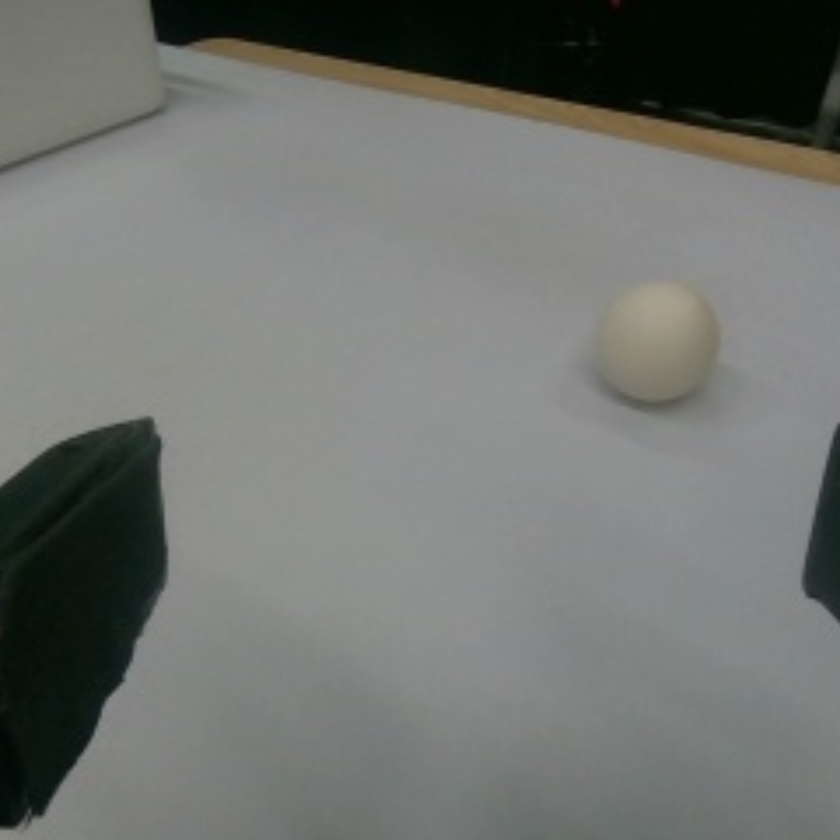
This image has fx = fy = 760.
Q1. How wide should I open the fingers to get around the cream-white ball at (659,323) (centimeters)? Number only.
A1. 4

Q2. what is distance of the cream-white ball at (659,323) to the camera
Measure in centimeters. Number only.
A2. 24

